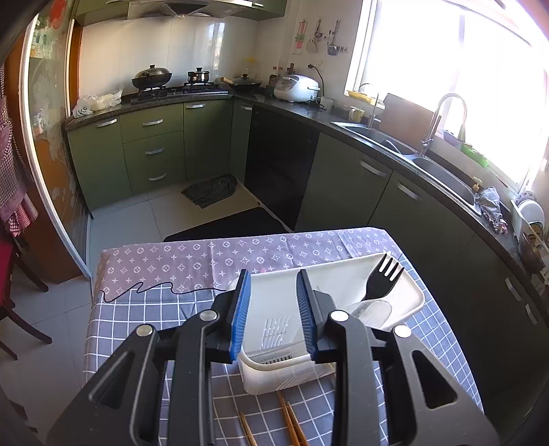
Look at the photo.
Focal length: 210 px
<question>Estimate depth: the point at (158, 341).</question>
<answer>From the lens, the point at (158, 341) is about 0.06 m away.</answer>
<question>Judging by depth only, is the point at (183, 69) nearer to the viewer than the point at (206, 349)? Return a boolean.</question>
<answer>False</answer>
<question>Range to the point at (427, 337)?</question>
<answer>The z-distance from the camera to the point at (427, 337) is 0.25 m.</answer>
<question>Give me the range from the camera to the point at (204, 156).</question>
<answer>The depth at the point at (204, 156) is 1.61 m.</answer>
